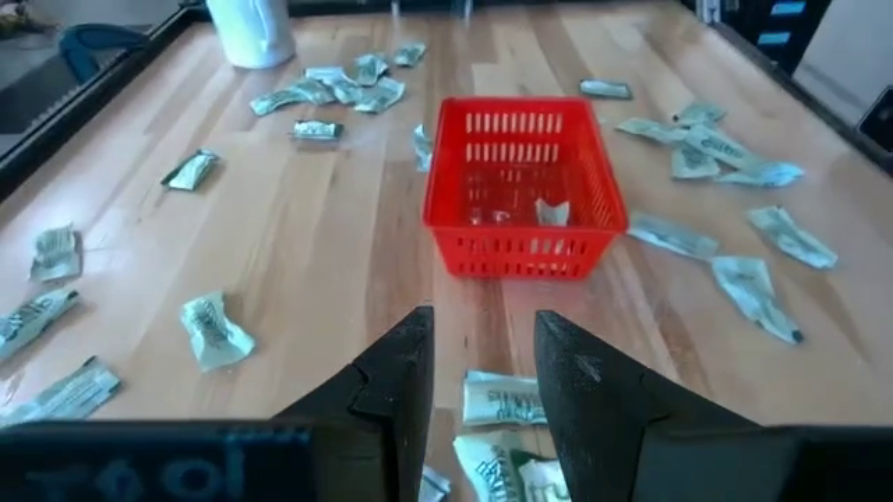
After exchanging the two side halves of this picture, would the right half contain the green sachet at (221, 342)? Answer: Yes.
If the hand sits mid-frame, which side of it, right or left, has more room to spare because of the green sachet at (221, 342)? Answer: Right.
